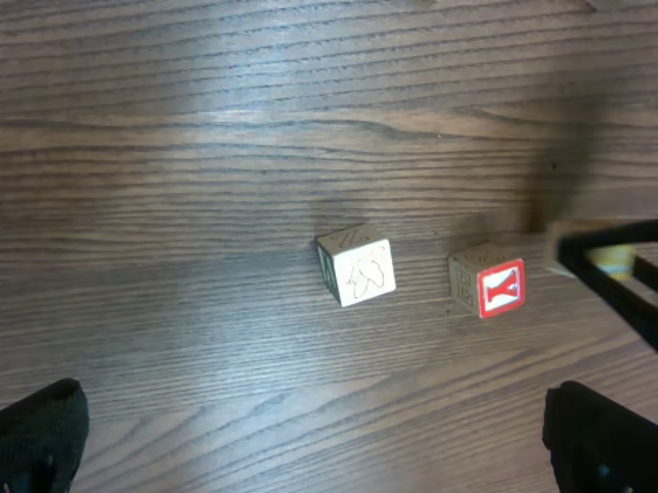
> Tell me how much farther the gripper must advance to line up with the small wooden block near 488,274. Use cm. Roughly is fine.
14
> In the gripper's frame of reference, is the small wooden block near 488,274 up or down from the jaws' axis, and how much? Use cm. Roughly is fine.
down: 5
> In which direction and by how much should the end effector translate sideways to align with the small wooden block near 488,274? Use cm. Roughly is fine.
right: 10
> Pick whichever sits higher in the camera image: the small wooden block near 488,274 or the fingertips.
the small wooden block near 488,274
